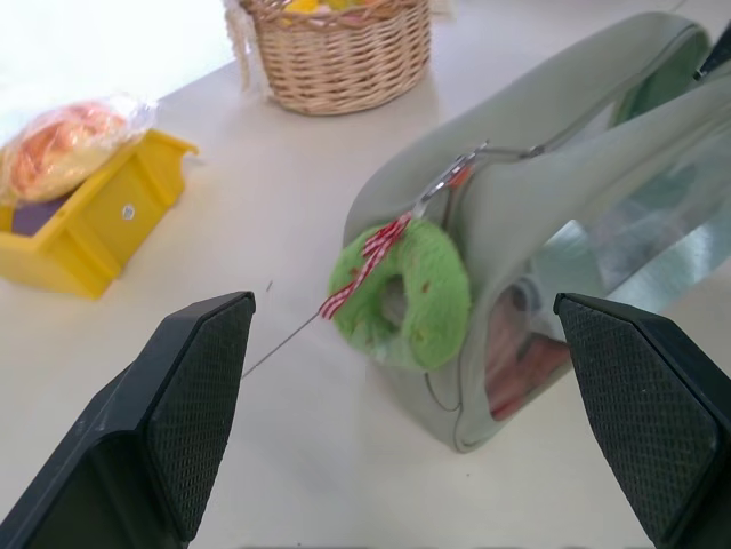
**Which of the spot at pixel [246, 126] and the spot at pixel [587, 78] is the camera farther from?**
The spot at pixel [246, 126]

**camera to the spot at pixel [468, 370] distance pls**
Approximately 18.3 cm

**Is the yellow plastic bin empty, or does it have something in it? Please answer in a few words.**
It has something in it.

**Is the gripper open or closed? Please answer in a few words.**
The gripper is open.

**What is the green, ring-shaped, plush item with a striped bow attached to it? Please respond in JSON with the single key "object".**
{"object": "plush doughnut keychain"}

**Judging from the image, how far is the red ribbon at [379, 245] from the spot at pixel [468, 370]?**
Approximately 6.4 cm

